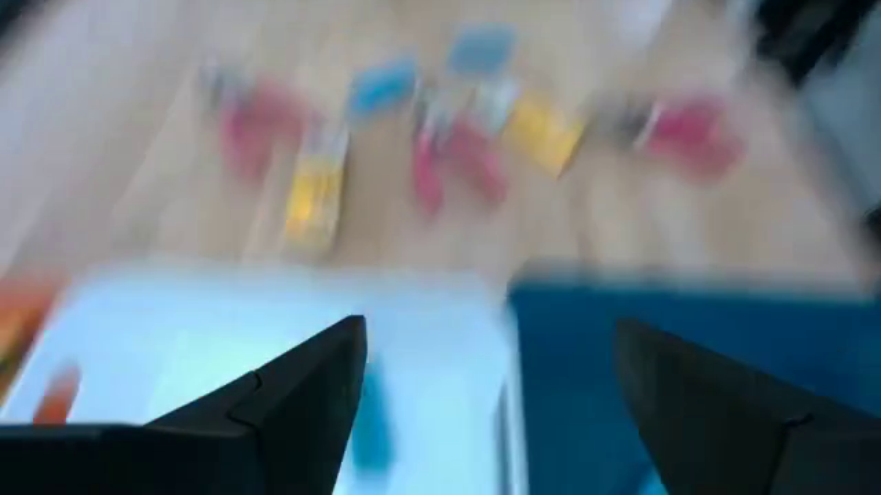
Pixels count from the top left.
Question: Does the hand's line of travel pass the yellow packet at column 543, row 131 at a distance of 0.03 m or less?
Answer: no

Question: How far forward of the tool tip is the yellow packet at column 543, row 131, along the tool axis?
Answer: 29.4 cm

